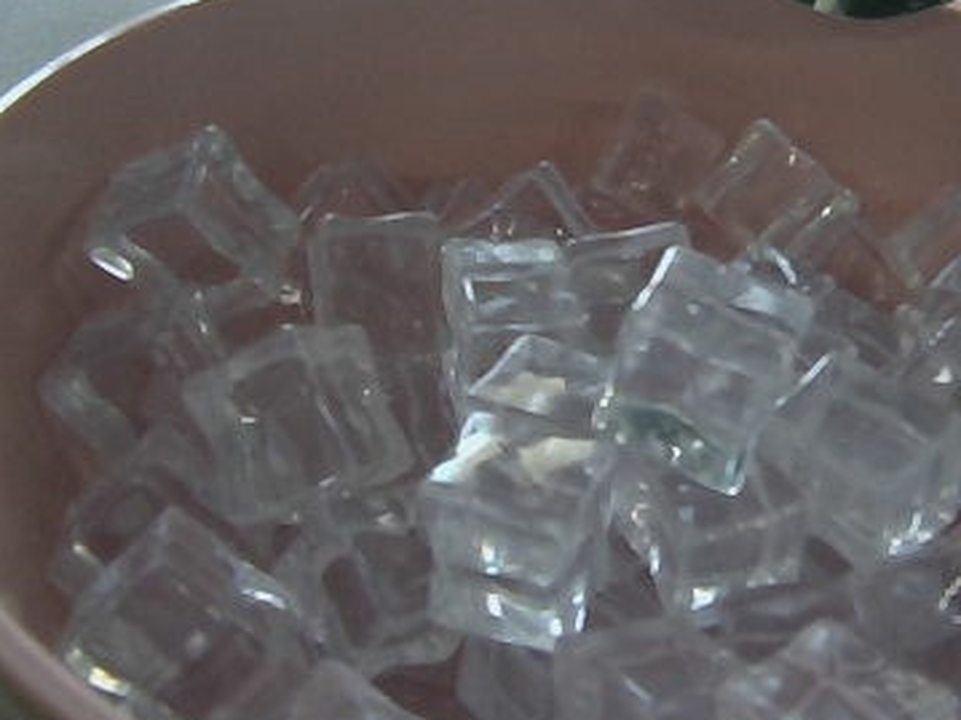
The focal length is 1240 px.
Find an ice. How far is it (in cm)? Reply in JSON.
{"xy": [183, 215], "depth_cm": 19.6}
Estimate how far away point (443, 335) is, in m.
0.209
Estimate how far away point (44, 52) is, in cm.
38.2
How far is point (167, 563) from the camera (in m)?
0.167
